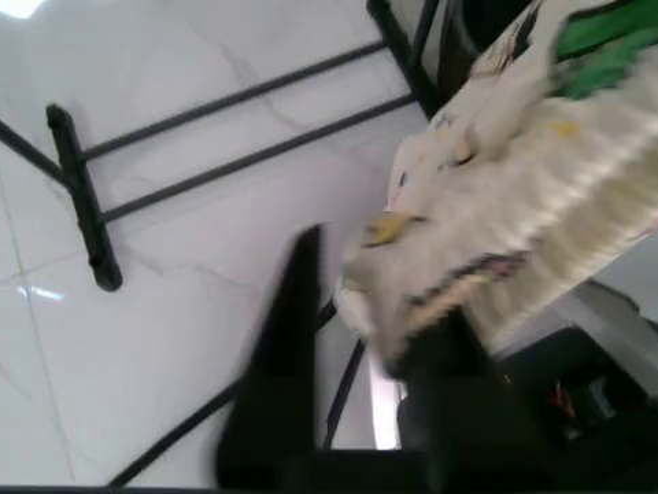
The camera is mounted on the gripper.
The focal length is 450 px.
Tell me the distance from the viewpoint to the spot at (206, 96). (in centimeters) 94.4 cm
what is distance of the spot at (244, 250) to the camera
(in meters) 0.858 m
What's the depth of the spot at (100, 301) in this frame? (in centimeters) 81.9 cm
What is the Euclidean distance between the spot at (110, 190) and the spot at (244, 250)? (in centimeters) 30.3 cm
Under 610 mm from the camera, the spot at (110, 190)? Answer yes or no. no
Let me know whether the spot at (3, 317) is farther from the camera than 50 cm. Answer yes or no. yes
